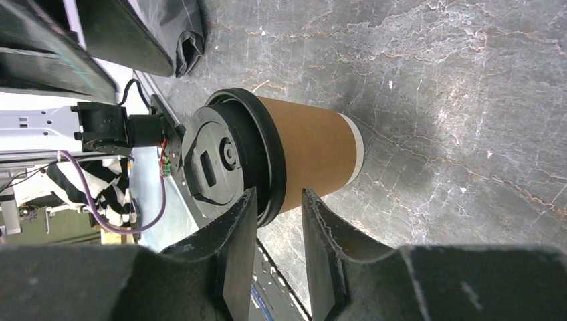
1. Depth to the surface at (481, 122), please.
15.4 centimetres
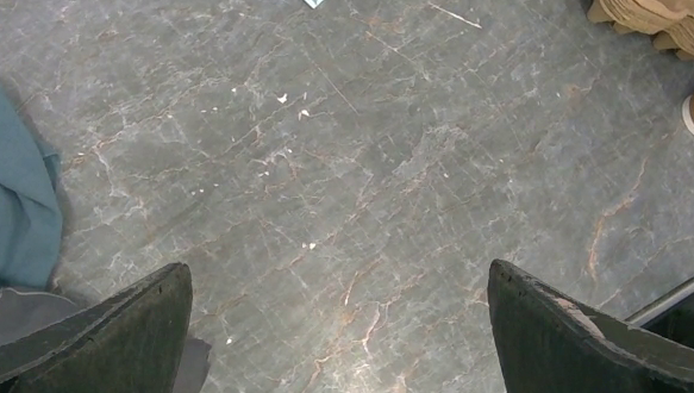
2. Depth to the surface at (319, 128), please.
50.2 centimetres
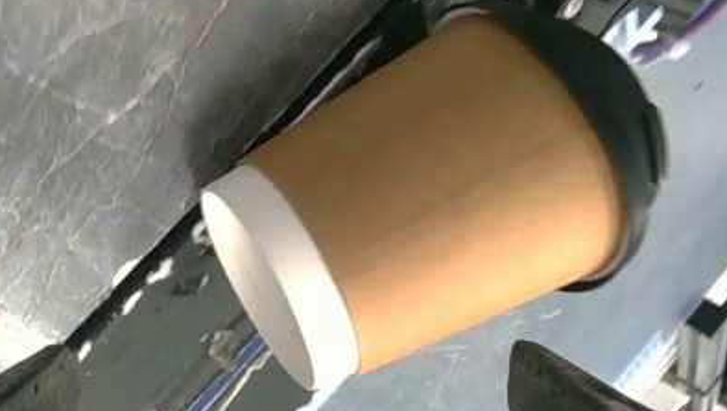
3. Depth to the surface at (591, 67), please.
20.3 centimetres
